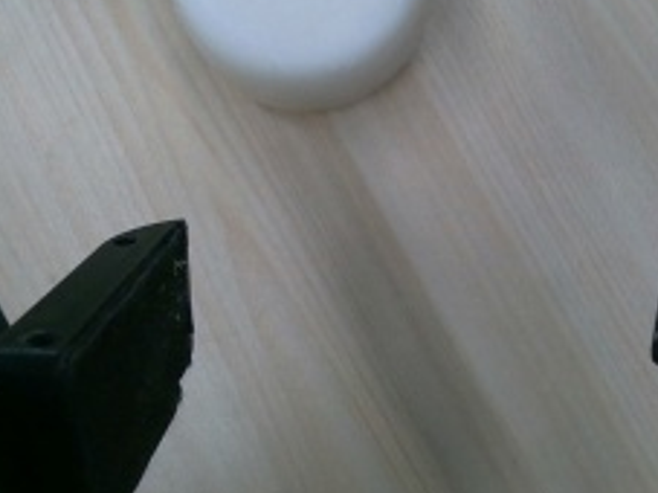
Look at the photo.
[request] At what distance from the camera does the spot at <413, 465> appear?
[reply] 0.178 m
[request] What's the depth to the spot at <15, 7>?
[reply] 0.182 m
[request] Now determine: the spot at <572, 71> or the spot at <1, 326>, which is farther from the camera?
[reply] the spot at <1, 326>
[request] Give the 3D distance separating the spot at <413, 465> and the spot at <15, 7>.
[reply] 0.173 m
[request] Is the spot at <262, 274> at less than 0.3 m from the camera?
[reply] yep
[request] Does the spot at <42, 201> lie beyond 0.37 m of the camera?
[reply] nope
